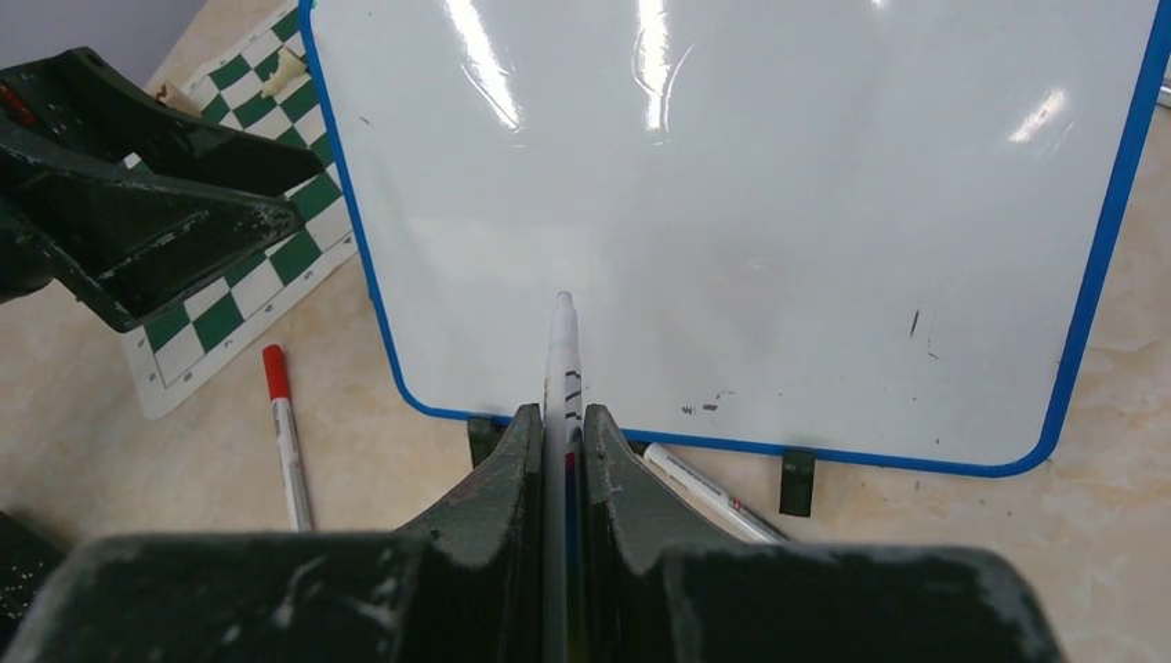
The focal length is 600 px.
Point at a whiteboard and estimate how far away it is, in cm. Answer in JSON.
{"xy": [811, 183], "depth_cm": 20.5}
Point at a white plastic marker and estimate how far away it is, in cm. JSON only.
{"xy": [274, 355], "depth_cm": 39.4}
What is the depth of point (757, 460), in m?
0.284
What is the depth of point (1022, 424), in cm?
22.3
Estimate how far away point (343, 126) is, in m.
0.264
